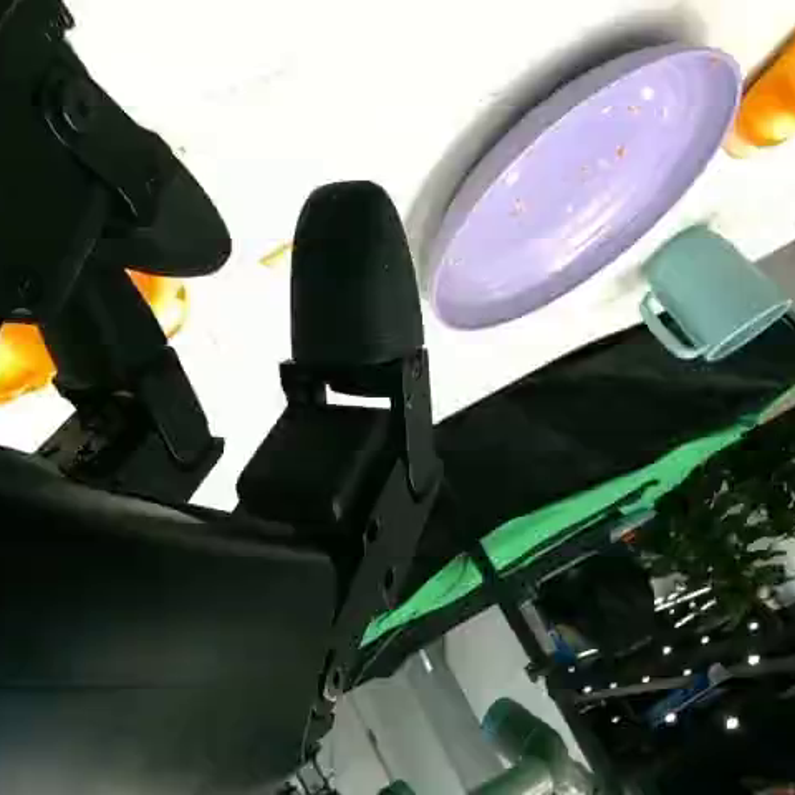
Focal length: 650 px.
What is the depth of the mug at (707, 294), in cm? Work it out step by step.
Physical size: about 9.1 cm
Edges: (659, 339), (746, 259)
Size in the image = sqrt((746 - 659)^2 + (339 - 259)^2) = 118 px
Depth = focal length * physical size / size in the image = 650 * 9.1 / 118 = 50.1 cm
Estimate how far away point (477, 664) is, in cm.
179.1
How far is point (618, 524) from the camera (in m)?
1.46
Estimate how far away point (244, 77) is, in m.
0.21
